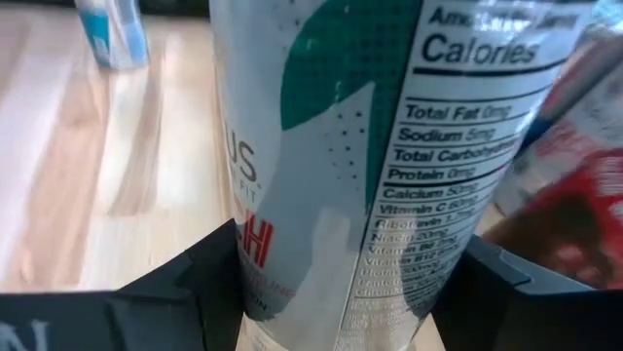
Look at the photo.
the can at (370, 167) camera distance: 4.9 cm.
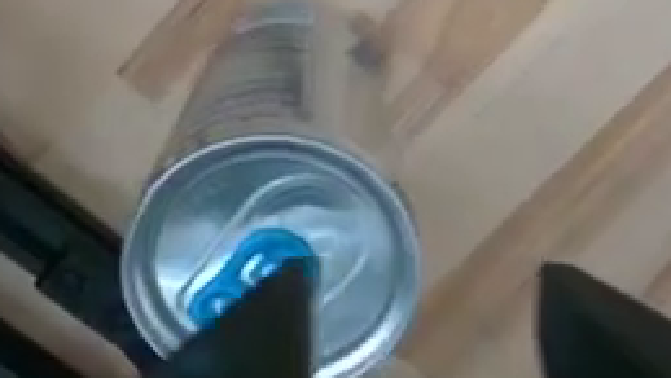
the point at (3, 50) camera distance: 26.5 cm.
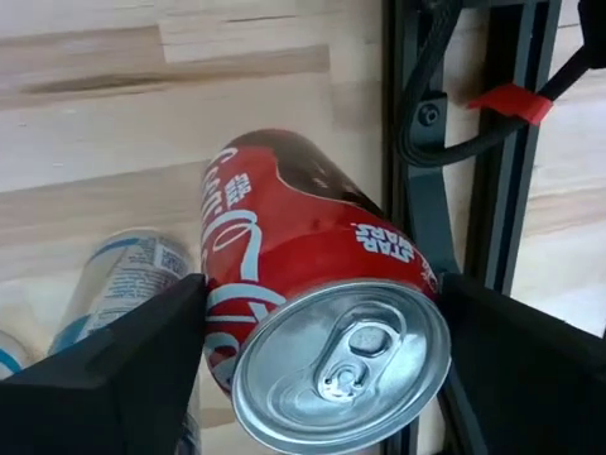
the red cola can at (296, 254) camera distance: 8.9 cm.
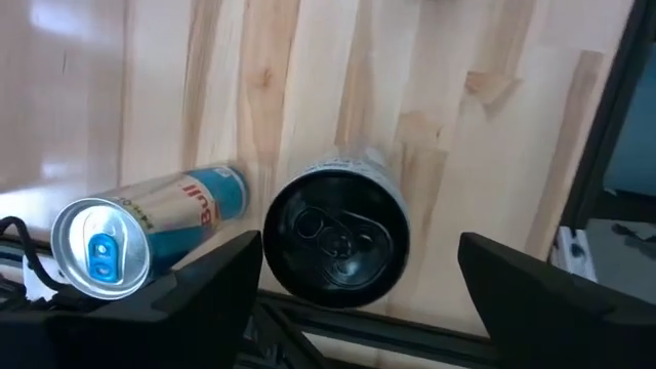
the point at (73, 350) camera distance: 3.8 cm.
